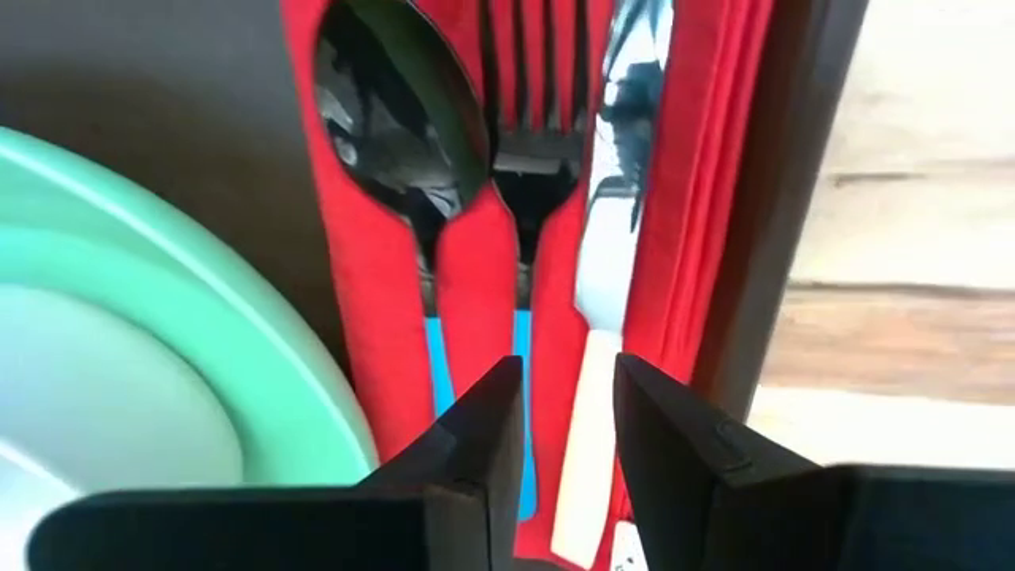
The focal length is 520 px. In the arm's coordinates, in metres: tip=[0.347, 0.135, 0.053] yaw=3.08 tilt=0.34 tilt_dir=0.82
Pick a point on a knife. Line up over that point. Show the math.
Knife: pixel (611, 224)
Going straight down, the gripper lands at: (594, 257)
Gap right in the image ~ 0.003 m
Gap up in the image ~ 0.010 m
Image right, in the arm's axes = (cos(yaw), sin(yaw)) = (cos(3.08), sin(3.08)) = (-0.998, 0.062)
Image up, in the arm's axes = (-sin(yaw), cos(yaw)) = (-0.062, -0.998)
Move = gap right * image right + gap up * image up = 0.003 * (-0.998, 0.062) + 0.010 * (-0.062, -0.998) = (-0.004, -0.010) m
New position = tip + move = (0.347, 0.135) + (-0.004, -0.010) = (0.343, 0.125) m
Length of the move = sqrt((-0.004)**2 + (-0.010)**2) = 0.011 m
Lined up before the move (within 0.02 m)? 0.011 < 0.02, so yes
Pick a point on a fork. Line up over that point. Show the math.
Fork: pixel (540, 95)
Going straight down, the gripper lands at: (594, 257)
Gap right in the image ~ -0.018 m
Gap up in the image ~ 0.043 m
Image right, in the arm's axes = (cos(yaw), sin(yaw)) = (cos(3.08), sin(3.08)) = (-0.998, 0.062)
Image up, in the arm's axes = (-sin(yaw), cos(yaw)) = (-0.062, -0.998)
Move = gap right * image right + gap up * image up = -0.018 * (-0.998, 0.062) + 0.043 * (-0.062, -0.998) = (0.015, -0.044) m
New position = tip + move = (0.347, 0.135) + (0.015, -0.044) = (0.362, 0.091) m
Length of the move = sqrt(0.015**2 + (-0.044)**2) = 0.046 m
Lined up before the move (within 0.02 m)? 0.046 >= 0.02, so no
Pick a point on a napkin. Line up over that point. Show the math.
Napkin: pixel (462, 319)
Going straight down, the gripper lands at: (594, 257)
Gap right in the image ~ -0.040 m
Gap up in the image ~ -0.025 m
Image right, in the arm's axes = (cos(yaw), sin(yaw)) = (cos(3.08), sin(3.08)) = (-0.998, 0.062)
Image up, in the arm's axes = (-sin(yaw), cos(yaw)) = (-0.062, -0.998)
Move = gap right * image right + gap up * image up = -0.040 * (-0.998, 0.062) + (-0.025) * (-0.062, -0.998) = (0.041, 0.022) m
New position = tip + move = (0.347, 0.135) + (0.041, 0.022) = (0.388, 0.157) m
Length of the move = sqrt(0.041**2 + 0.022**2) = 0.047 m
Lined up before the move (within 0.02 m)? 0.047 >= 0.02, so no
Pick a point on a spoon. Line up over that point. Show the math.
Spoon: pixel (389, 111)
Going straight down, the gripper lands at: (594, 257)
Gap right in the image ~ -0.055 m
Gap up in the image ~ 0.039 m
Image right, in the arm's axes = (cos(yaw), sin(yaw)) = (cos(3.08), sin(3.08)) = (-0.998, 0.062)
Image up, in the arm's axes = (-sin(yaw), cos(yaw)) = (-0.062, -0.998)
Move = gap right * image right + gap up * image up = -0.055 * (-0.998, 0.062) + 0.039 * (-0.062, -0.998) = (0.052, -0.042) m
New position = tip + move = (0.347, 0.135) + (0.052, -0.042) = (0.399, 0.093) m
Length of the move = sqrt(0.052**2 + (-0.042)**2) = 0.067 m
Lined up before the move (within 0.02 m)? 0.067 >= 0.02, so no
